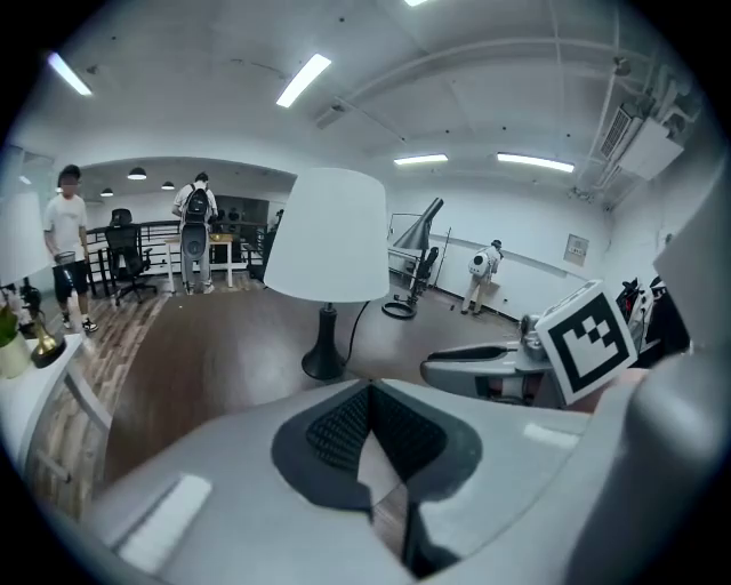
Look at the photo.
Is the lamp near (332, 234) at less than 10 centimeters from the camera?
No
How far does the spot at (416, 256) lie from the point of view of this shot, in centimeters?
350.0 centimeters
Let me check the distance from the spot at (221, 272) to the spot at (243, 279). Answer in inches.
24.2 inches
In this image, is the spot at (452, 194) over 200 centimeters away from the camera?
Yes
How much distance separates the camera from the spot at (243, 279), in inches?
99.9 inches
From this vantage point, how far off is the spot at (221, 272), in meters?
2.584 meters
